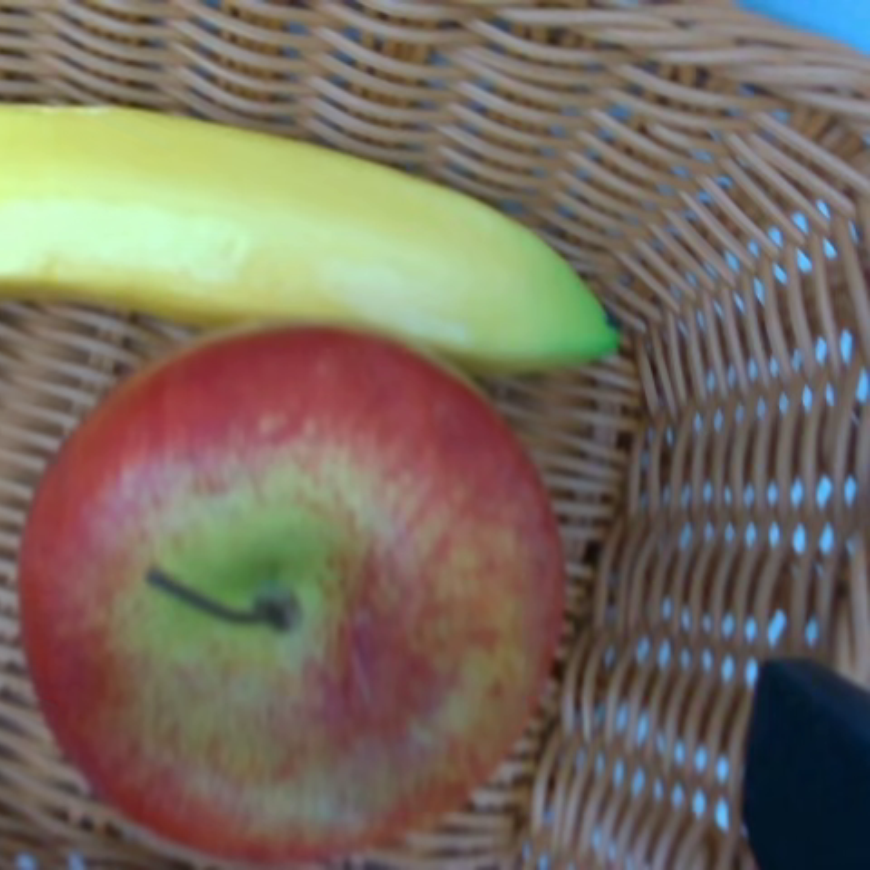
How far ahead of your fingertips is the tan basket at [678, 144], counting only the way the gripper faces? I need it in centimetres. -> 8.8 centimetres
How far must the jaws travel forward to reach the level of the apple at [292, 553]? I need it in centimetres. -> 2.4 centimetres
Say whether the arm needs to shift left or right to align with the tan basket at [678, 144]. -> right
